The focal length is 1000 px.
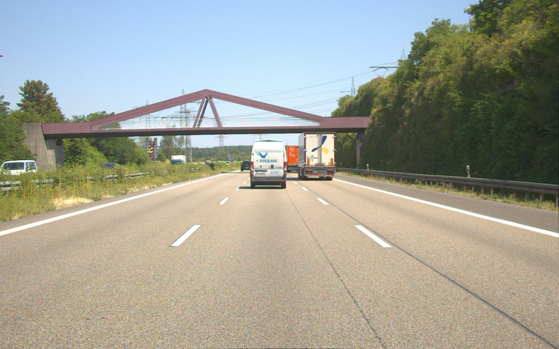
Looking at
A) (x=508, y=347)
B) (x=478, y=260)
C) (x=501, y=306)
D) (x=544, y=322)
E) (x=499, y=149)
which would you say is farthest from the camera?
(x=499, y=149)

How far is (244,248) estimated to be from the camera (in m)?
17.2

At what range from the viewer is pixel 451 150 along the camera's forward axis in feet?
227

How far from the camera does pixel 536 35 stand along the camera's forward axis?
155 feet

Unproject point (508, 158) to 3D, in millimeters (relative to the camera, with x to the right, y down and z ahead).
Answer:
(11391, -585, 49227)

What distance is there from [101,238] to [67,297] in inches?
322

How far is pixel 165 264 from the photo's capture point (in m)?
14.5

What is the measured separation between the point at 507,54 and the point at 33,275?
4747cm

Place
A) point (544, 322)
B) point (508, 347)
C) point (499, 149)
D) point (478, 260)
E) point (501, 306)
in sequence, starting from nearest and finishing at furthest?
1. point (508, 347)
2. point (544, 322)
3. point (501, 306)
4. point (478, 260)
5. point (499, 149)

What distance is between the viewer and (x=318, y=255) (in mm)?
15953

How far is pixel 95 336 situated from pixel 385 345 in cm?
249

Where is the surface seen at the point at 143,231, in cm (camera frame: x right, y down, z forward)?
(-285, 127, 2123)

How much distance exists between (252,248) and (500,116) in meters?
40.0

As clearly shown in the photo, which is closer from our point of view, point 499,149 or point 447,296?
point 447,296

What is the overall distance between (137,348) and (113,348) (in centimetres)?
23

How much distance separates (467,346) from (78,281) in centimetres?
586

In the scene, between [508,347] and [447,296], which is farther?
[447,296]

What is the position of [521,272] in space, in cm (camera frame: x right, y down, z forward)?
(334, 139, 1366)

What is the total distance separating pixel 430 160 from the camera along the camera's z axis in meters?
76.9

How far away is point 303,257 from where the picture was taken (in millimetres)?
15665

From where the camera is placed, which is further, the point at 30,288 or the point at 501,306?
the point at 30,288

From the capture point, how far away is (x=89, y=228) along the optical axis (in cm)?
2177

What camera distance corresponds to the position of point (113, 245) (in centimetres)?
1751
